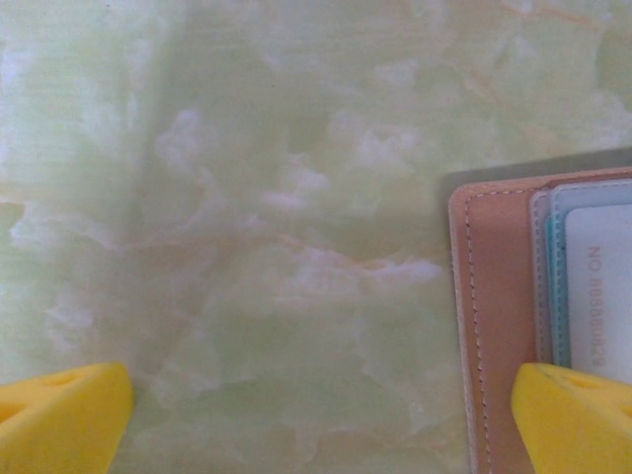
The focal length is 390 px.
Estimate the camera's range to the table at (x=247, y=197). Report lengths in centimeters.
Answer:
9.5
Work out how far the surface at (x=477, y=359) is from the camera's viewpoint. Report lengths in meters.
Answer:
0.096
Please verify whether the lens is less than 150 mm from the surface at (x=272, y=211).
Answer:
Yes
